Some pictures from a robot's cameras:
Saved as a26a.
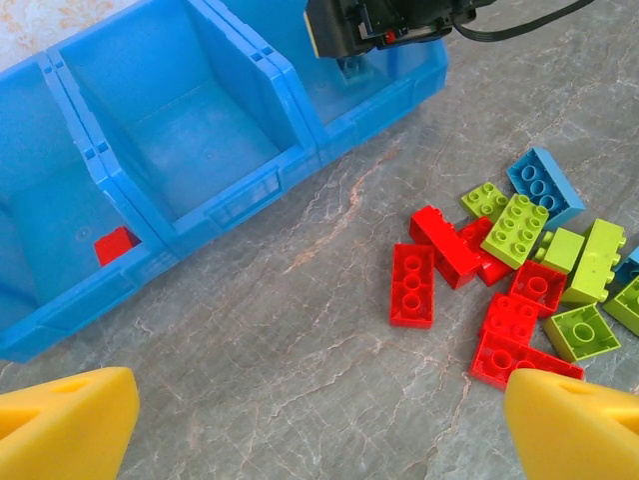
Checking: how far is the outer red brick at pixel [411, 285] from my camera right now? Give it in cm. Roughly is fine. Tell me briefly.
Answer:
That's 31 cm.
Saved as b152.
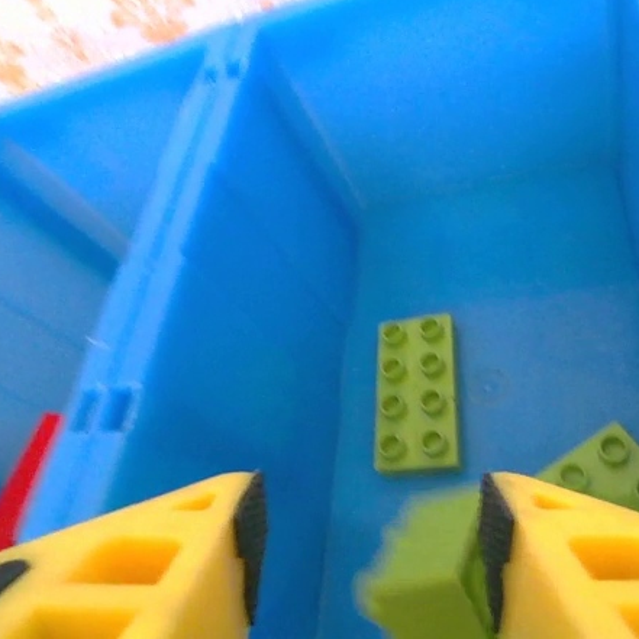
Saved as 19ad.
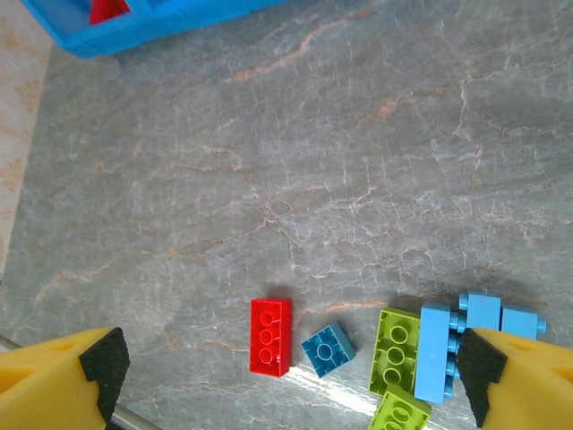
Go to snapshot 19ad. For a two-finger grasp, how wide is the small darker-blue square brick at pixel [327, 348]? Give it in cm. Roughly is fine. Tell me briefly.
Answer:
Somewhere near 4 cm.
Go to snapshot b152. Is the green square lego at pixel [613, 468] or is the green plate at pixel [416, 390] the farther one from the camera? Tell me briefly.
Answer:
The green plate is more distant.
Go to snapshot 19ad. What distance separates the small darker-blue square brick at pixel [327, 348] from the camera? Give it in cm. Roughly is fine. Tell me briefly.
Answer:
29 cm from the camera.
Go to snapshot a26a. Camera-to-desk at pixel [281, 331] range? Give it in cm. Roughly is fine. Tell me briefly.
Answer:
It's 33 cm away.
